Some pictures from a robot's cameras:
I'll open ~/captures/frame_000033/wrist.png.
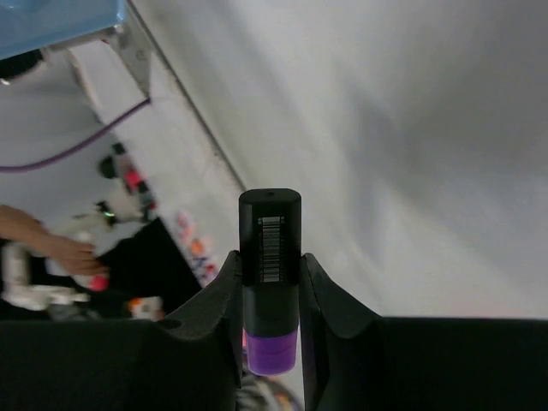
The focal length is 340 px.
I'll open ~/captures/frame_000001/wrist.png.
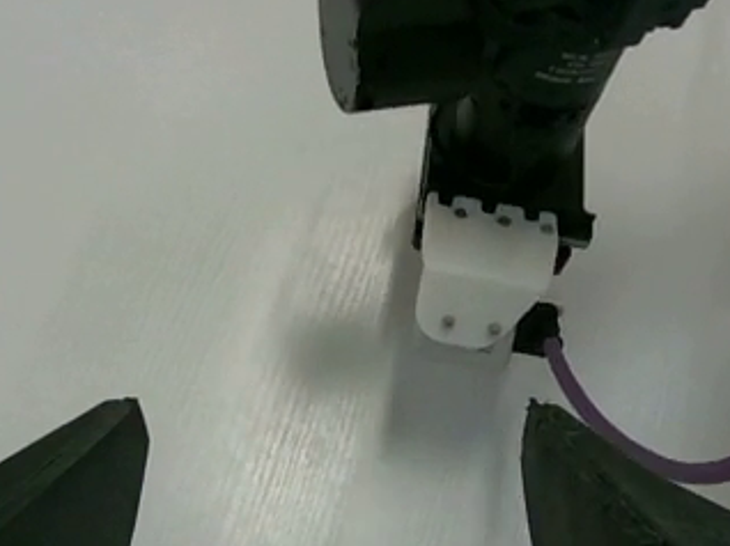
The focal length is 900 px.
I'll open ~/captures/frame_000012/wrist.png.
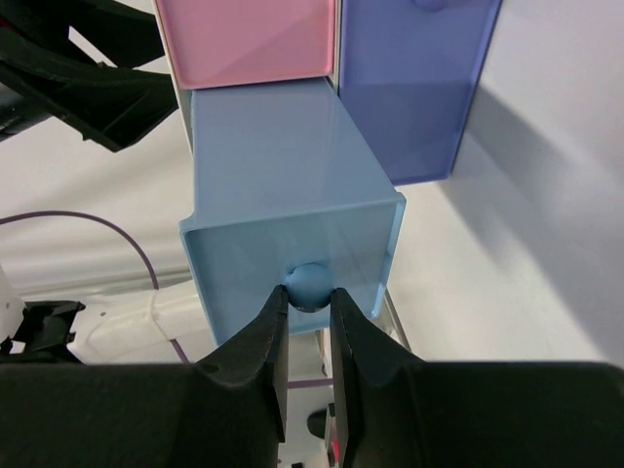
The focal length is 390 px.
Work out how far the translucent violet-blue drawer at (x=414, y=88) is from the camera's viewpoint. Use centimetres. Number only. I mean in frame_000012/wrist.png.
21.1

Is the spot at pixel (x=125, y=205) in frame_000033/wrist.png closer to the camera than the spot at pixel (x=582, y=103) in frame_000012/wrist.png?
No

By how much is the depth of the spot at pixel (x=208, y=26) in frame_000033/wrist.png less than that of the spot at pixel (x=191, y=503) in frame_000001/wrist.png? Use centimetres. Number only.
20.2

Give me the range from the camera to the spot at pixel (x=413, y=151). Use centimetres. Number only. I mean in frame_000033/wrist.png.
15.6

